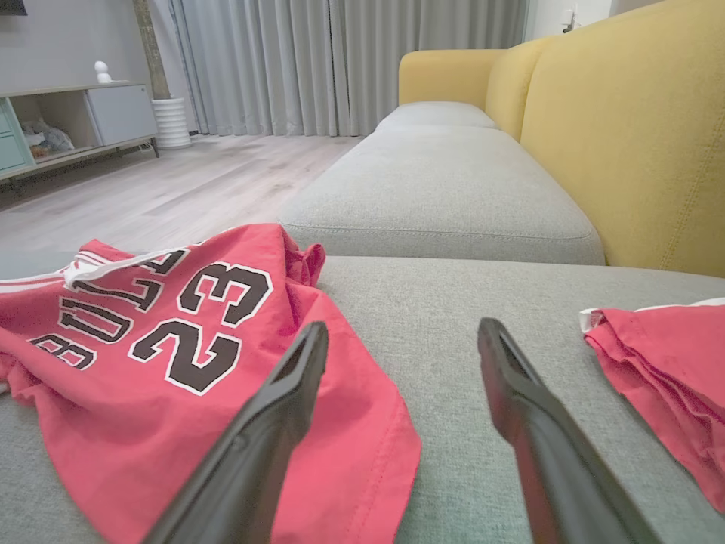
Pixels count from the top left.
which nearer the spot at pixel (x=586, y=332) or the yellow backrest @ (x=707, y=151): the spot at pixel (x=586, y=332)
lens-to-jersey @ (x=103, y=422) distance: 18.7 cm
greater camera distance (the spot at pixel (x=269, y=79), the spot at pixel (x=624, y=458)): the spot at pixel (x=269, y=79)
the jersey @ (x=103, y=422) → the yellow backrest @ (x=707, y=151) length: 62.7 cm
larger camera distance the spot at pixel (x=720, y=115) or the spot at pixel (x=284, y=255): the spot at pixel (x=720, y=115)
